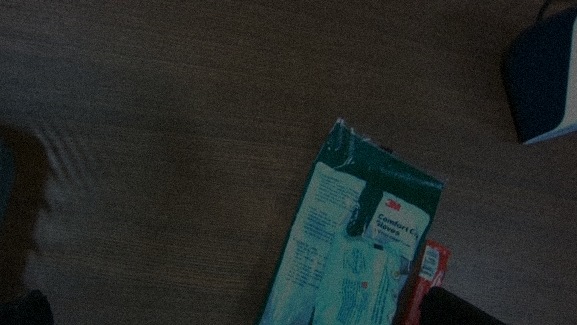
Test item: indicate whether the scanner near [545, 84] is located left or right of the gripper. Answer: Right
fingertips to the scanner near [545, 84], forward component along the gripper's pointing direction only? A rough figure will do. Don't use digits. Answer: Two hundred sixty-six millimetres
